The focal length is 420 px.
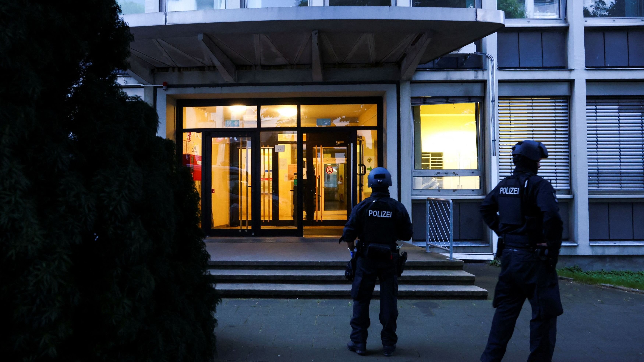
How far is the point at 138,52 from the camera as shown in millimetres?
8297

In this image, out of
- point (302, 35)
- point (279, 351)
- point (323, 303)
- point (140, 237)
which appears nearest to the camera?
point (140, 237)

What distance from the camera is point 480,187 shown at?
9016 mm

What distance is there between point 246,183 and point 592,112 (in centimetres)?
758

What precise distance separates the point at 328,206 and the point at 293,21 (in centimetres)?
438

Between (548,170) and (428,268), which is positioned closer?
(428,268)

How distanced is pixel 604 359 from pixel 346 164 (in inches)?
253

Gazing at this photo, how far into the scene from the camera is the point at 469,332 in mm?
4812

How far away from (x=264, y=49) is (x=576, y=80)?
251 inches

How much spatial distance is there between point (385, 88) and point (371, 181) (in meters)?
5.23

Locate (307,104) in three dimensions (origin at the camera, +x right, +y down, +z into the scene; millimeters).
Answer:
(-332, -1732, 9641)

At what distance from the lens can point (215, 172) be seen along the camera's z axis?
9.76m

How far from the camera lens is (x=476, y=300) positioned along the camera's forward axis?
242 inches

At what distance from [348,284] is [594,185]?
5967mm

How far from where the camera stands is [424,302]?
603cm

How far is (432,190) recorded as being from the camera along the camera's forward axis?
9023 millimetres

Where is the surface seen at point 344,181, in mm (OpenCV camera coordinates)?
(510, 0, 9781)

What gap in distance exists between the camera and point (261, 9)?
22.5ft

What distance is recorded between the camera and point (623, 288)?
6.87m

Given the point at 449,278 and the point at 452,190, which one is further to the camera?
the point at 452,190

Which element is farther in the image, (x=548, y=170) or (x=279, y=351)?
(x=548, y=170)

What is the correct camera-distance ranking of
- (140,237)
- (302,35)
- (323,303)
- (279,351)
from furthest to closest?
(302,35), (323,303), (279,351), (140,237)

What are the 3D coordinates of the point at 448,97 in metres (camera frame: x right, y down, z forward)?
(2.70, -1.77, 9.05)
